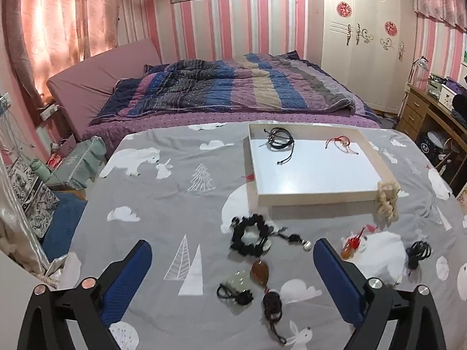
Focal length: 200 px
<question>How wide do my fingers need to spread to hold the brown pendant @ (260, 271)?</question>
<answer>I'd estimate 2.8 cm.</answer>
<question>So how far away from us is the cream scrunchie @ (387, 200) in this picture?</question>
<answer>Roughly 32.2 cm from the viewpoint.</answer>
